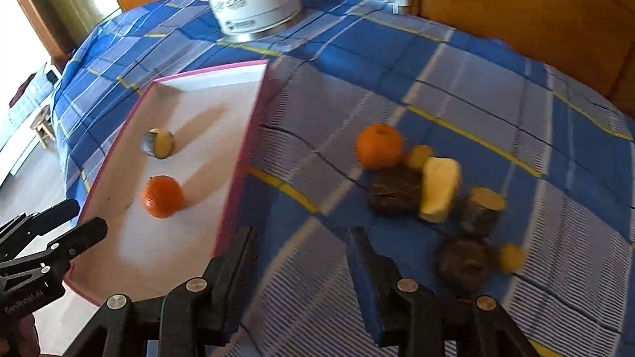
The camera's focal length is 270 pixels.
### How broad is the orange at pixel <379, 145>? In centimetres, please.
4.0 cm.

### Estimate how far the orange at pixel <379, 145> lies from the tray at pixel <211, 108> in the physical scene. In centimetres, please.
20.6 cm.

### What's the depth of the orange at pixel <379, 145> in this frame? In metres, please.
0.218 m.

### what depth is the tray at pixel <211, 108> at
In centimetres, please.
31.8 cm.

